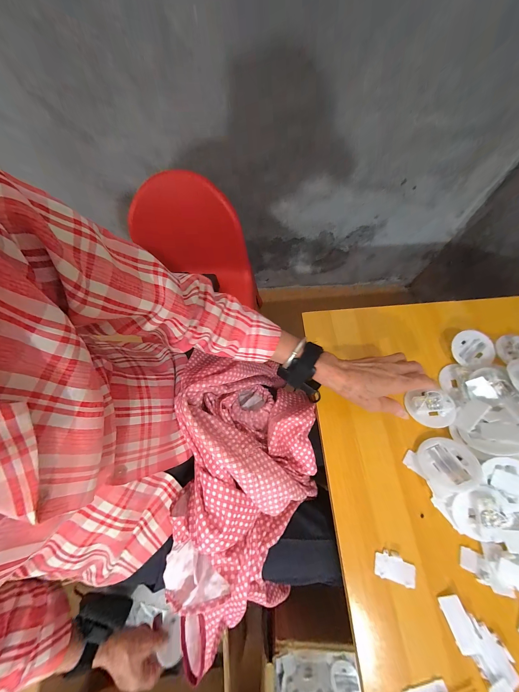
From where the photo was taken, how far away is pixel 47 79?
0.43m

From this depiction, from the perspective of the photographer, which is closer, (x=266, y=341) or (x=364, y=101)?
(x=266, y=341)

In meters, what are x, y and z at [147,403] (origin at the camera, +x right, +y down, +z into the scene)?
(-0.157, 0.081, 0.311)

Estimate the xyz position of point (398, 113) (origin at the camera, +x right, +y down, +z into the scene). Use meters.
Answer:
(0.326, -0.548, 0.519)

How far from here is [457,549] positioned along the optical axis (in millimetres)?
286

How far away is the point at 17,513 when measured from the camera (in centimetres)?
14.8

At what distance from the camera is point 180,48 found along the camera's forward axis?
330 mm

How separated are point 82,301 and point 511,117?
94.2 cm

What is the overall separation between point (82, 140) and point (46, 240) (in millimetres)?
637

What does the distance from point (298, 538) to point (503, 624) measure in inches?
9.42

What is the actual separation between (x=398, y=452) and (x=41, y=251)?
469mm

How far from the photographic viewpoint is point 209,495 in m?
0.28

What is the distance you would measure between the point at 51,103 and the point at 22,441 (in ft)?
2.38

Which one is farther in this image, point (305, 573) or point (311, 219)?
point (311, 219)

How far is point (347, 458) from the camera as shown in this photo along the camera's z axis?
356mm

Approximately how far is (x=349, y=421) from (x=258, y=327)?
0.751ft

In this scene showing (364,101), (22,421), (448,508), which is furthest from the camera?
(364,101)

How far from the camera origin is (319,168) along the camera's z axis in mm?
617

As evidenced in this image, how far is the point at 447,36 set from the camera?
420mm

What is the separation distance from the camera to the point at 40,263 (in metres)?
0.16

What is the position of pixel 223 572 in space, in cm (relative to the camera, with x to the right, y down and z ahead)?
(-4.4, 28.2, 27.4)

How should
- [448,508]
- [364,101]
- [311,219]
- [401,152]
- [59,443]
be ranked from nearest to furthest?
1. [59,443]
2. [448,508]
3. [364,101]
4. [401,152]
5. [311,219]

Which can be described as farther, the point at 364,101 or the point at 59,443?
the point at 364,101
